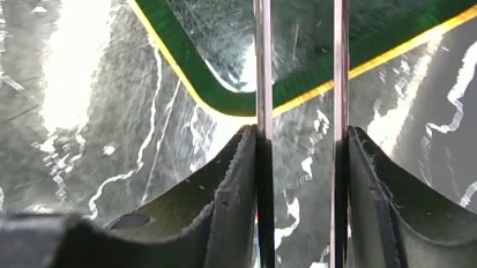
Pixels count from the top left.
fingers to the black tray at (170,30) forward along the approach axis = 9 centimetres.
the black tray at (170,30) horizontal side vs hand = Left.
